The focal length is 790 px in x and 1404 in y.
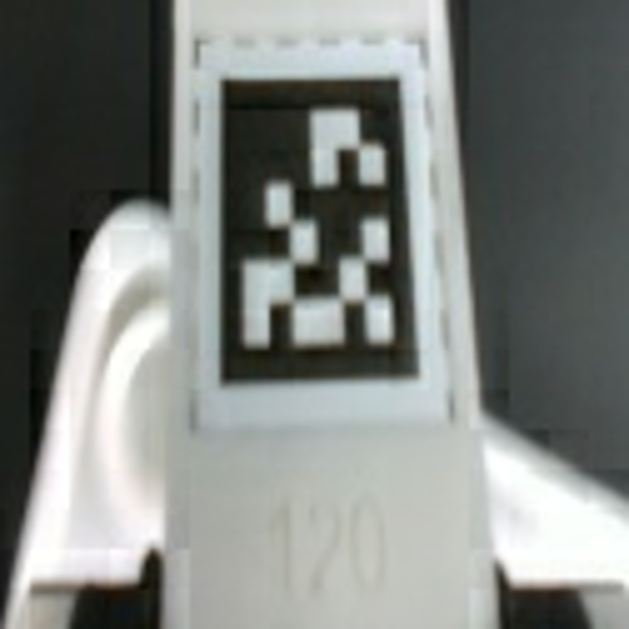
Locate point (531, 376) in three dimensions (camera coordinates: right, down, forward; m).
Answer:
(0.062, 0.010, 0.231)

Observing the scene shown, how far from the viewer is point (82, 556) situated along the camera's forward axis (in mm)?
214

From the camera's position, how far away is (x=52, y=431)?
0.611 ft

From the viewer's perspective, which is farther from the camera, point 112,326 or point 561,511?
point 561,511

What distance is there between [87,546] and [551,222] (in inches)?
5.51

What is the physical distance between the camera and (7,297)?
209 mm

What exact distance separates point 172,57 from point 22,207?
0.046 m

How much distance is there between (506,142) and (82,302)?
121 mm

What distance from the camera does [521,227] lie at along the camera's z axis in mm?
229

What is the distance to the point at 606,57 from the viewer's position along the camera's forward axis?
231 millimetres

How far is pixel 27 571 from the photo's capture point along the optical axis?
187 mm

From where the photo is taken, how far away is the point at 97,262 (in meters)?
0.190

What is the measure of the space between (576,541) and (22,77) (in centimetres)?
17.1

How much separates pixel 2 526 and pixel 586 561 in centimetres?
16.3

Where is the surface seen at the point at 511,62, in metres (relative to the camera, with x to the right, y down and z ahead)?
(0.056, -0.041, 0.227)

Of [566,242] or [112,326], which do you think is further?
[566,242]

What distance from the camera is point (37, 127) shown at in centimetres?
20.9

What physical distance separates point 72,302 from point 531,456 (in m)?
0.131

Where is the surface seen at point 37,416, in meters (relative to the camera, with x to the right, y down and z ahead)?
(-0.075, 0.016, 0.211)

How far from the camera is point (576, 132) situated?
0.756 feet
